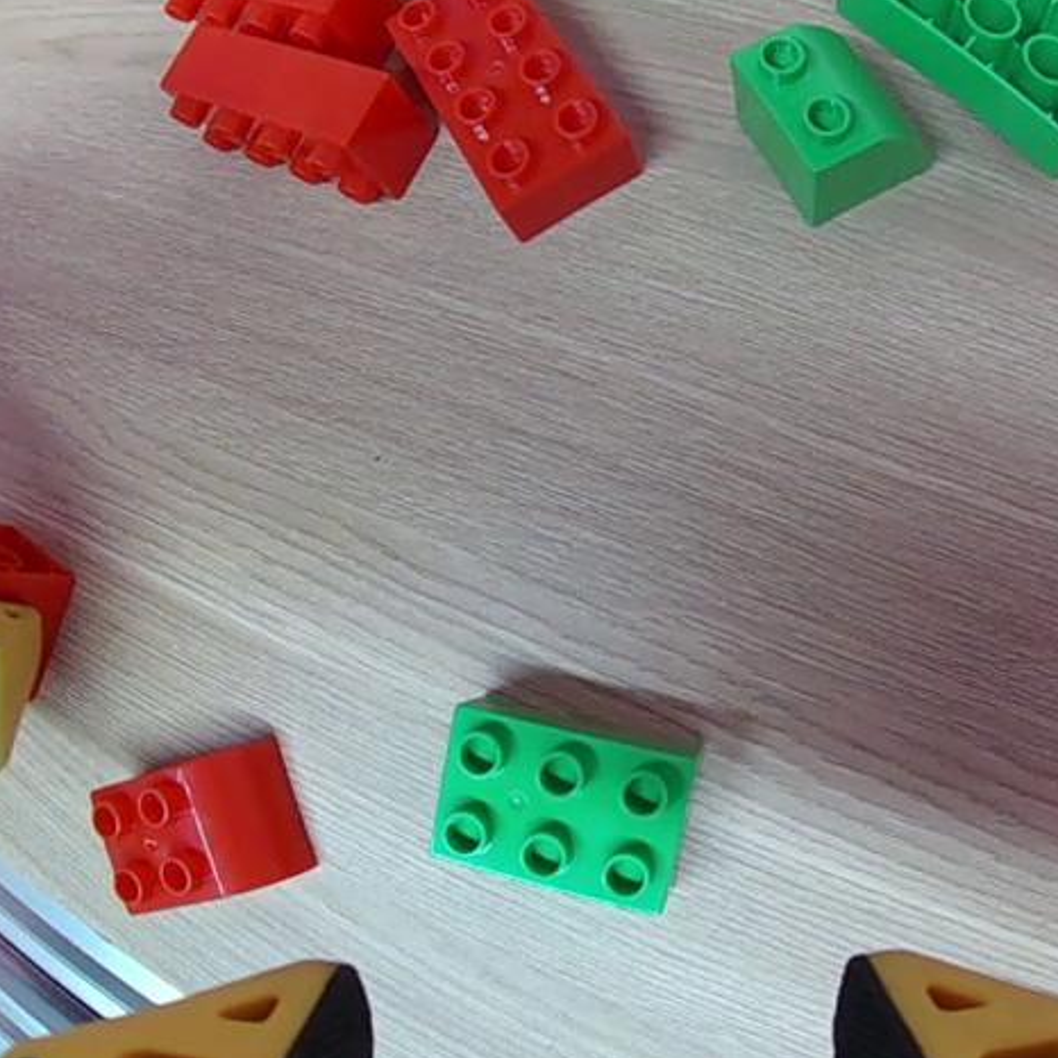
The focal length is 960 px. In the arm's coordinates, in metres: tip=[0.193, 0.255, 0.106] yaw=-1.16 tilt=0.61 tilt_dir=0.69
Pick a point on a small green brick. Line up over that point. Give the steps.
Small green brick: at (548, 802)
Spot straight below the gripper: (685, 848)
Gap right in the image ≈ -0.025 m
Gap up in the image ≈ 0.009 m
Image right, in the arm's axes = (cos(yaw), sin(yaw)) = (cos(-1.16), sin(-1.16)) = (0.399, -0.917)
Image up, in the arm's axes = (-sin(yaw), cos(yaw)) = (0.917, 0.399)
Move = gap right * image right + gap up * image up = -0.025 * (0.399, -0.917) + 0.009 * (0.917, 0.399) = (-0.002, 0.027) m
New position = tip + move = (0.193, 0.255) + (-0.002, 0.027) = (0.191, 0.282) m
Length of the move = sqrt((-0.002)^2 + 0.027^2) = 0.027 m
Lined up already (within 0.02 m)? 0.027 >= 0.02, so no
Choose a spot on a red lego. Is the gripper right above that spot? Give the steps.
Red lego: at (543, 141)
Spot straight below the gripper: (685, 848)
Gap right in the image ≈ -0.024 m
Gap up in the image ≈ 0.139 m
Image right, in the arm's axes = (cos(yaw), sin(yaw)) = (cos(-1.16), sin(-1.16)) = (0.399, -0.917)
Image up, in the arm's axes = (-sin(yaw), cos(yaw)) = (0.917, 0.399)
Move = gap right * image right + gap up * image up = -0.024 * (0.399, -0.917) + 0.139 * (0.917, 0.399) = (0.118, 0.077) m
New position = tip + move = (0.193, 0.255) + (0.118, 0.077) = (0.311, 0.332) m
Length of the move = sqrt(0.118^2 + 0.077^2) = 0.141 m
Lined up (within 0.02 m)? 0.141 >= 0.02, so no
